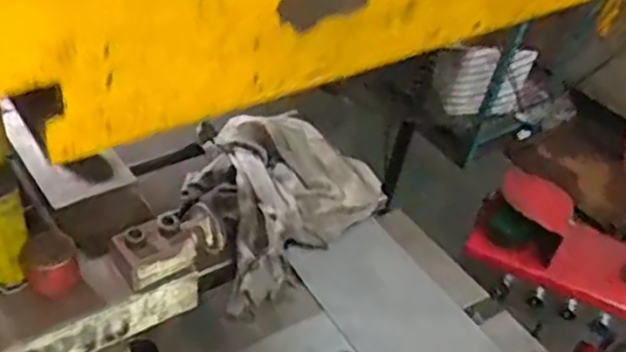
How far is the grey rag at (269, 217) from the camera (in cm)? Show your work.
Edge pixels: (227, 312), (382, 184)
Physical span ≈ 23.1 cm
Apparent span = √((382 − 227)² + (312 − 184)²) = 201 px
Focal length ≈ 700 px
Distance = focal length × physical span ÷ apparent span = 700 × 23.1 ÷ 201 = 80.4 cm
